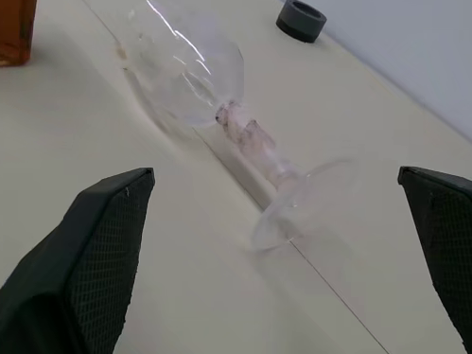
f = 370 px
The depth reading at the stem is 23.1cm.
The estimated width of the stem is 2.1cm.
